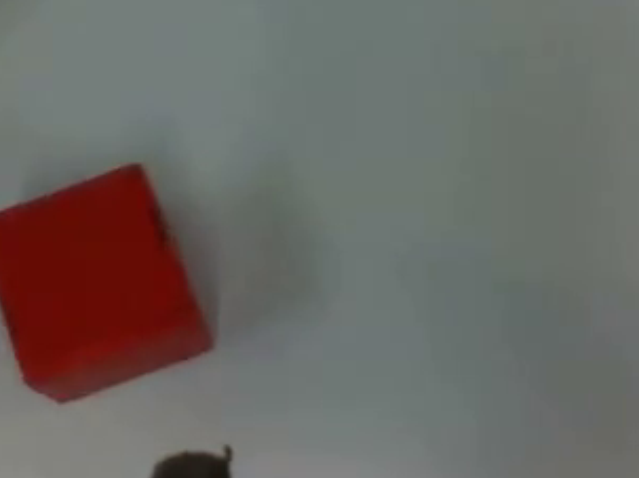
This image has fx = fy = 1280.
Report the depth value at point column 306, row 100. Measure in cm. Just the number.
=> 40.8
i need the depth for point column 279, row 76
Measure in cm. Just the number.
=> 41.0
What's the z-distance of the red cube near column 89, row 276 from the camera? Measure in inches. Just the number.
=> 13.5
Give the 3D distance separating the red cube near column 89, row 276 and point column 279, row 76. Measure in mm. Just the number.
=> 104
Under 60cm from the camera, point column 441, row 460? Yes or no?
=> Yes
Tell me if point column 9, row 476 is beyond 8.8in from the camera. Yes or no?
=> Yes
